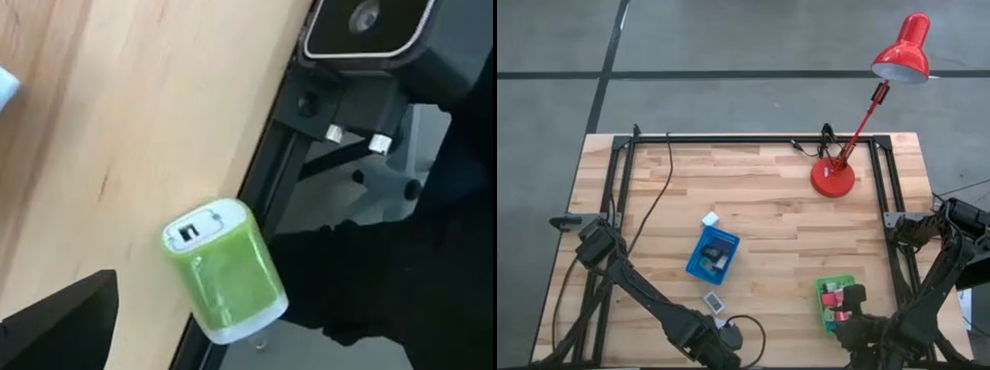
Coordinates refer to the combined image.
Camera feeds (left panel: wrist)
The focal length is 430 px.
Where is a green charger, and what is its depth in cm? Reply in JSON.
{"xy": [223, 268], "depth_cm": 12.2}
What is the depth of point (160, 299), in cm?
14.5
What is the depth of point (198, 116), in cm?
13.3
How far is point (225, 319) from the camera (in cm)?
12.6
